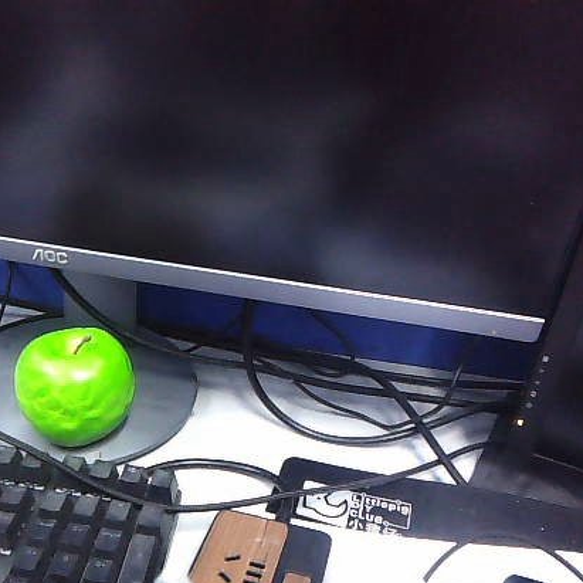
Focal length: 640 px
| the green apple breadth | 7.7 cm. |
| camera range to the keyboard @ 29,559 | 33.8 cm. |
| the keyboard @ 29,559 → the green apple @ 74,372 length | 12.1 cm. |
